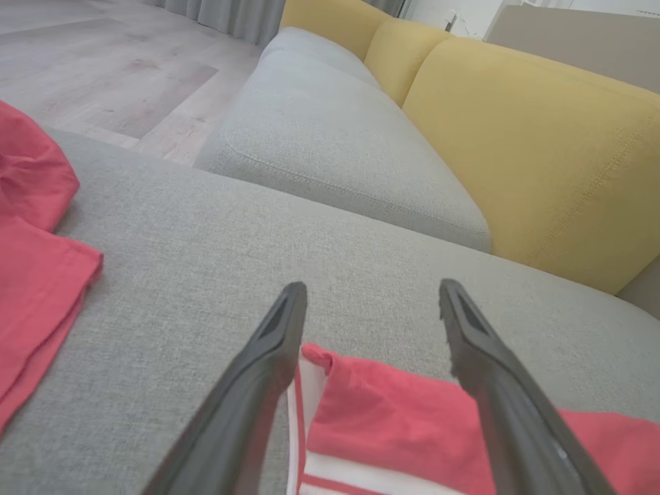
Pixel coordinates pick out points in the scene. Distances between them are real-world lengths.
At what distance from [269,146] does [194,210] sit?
28.4cm

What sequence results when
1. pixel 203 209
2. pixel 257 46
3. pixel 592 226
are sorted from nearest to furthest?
1. pixel 203 209
2. pixel 592 226
3. pixel 257 46

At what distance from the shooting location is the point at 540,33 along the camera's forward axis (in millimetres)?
1193

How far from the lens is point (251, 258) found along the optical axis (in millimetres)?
264

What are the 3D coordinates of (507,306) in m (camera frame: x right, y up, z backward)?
(0.185, -0.062, -0.329)

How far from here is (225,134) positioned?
0.56 m

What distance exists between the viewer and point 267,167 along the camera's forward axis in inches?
20.86

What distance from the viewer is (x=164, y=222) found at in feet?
0.88

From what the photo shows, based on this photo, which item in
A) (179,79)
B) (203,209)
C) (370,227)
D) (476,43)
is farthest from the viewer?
(179,79)

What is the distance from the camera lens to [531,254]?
0.63m

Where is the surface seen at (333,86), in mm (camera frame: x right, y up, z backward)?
(13, 475, -1018)

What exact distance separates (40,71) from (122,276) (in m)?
1.54

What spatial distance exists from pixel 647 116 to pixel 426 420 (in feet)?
2.15

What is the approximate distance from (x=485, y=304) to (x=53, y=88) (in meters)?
1.52

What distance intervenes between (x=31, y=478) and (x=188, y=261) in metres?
0.14

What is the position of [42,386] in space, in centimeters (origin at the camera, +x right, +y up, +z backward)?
(-12.5, -6.1, -15.4)

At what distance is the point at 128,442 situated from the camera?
0.480ft

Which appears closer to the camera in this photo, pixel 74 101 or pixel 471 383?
pixel 471 383

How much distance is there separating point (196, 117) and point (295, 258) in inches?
54.34

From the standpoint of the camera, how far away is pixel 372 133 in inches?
29.19

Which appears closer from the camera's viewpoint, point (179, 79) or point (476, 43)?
point (476, 43)

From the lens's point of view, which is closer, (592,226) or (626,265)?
(592,226)

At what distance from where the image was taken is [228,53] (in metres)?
2.60
